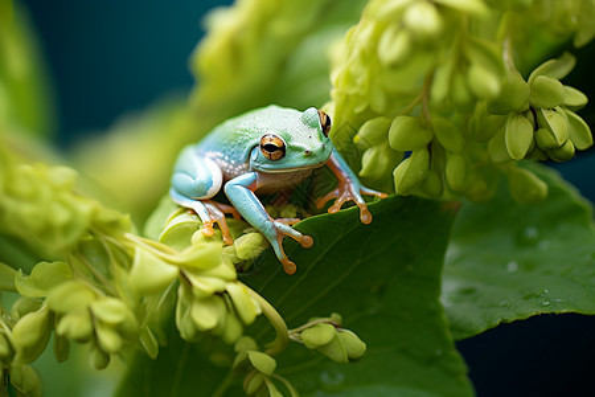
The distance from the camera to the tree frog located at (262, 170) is 0.19 m.
